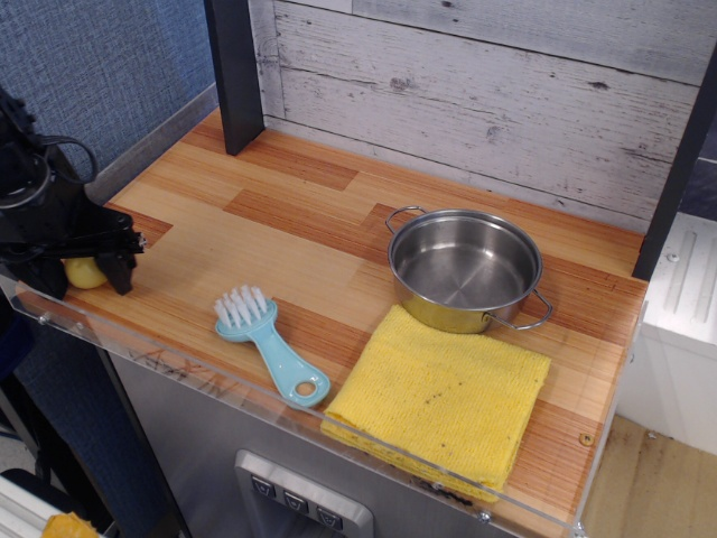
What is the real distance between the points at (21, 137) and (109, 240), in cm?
8.6
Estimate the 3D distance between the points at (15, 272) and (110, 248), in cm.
6.9
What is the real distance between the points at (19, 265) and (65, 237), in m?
0.044
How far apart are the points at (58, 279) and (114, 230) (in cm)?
8.9
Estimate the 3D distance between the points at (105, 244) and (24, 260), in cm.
5.5
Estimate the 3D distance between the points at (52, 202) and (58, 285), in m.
0.094
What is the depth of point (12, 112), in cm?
36.1
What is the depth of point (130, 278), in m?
0.469
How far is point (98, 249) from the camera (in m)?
0.424
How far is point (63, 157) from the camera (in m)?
0.413
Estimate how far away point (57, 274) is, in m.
0.470
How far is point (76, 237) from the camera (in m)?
0.413
